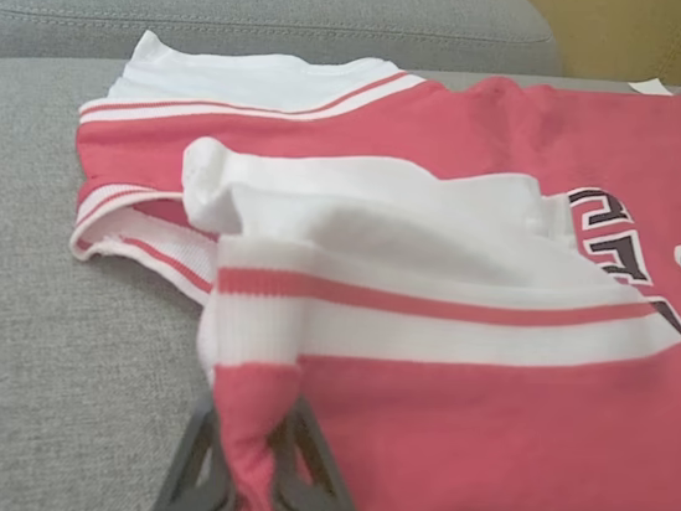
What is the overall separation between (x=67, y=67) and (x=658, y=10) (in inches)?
20.84

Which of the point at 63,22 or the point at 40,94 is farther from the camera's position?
the point at 63,22

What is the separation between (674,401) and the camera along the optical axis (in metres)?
0.152

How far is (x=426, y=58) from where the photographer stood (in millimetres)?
560

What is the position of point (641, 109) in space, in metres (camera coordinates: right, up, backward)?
(0.153, 0.073, -0.348)

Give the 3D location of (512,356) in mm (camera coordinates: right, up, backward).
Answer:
(38, -23, -139)

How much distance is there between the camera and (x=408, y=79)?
0.297 m

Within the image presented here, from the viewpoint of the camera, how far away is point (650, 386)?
15.2cm

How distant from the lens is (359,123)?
0.878 feet

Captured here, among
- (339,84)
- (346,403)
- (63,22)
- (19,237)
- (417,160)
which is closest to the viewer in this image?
(346,403)

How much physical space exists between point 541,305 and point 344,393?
5.8cm

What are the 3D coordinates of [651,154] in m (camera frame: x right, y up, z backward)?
(0.139, 0.044, -0.305)

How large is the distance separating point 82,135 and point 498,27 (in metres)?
0.472

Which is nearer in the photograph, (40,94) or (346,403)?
(346,403)

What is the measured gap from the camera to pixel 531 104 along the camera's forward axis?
30.5cm

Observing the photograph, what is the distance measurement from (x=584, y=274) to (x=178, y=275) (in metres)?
0.106

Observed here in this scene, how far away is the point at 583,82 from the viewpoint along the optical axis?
40.6 centimetres

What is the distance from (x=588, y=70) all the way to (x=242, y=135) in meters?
0.528

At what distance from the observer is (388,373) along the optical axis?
123mm

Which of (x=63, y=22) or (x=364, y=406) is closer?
(x=364, y=406)

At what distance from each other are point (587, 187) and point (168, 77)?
18.5 cm

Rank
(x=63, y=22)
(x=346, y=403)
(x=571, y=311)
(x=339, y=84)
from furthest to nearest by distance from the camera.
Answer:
(x=63, y=22) > (x=339, y=84) > (x=571, y=311) > (x=346, y=403)

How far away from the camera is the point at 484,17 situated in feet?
1.951
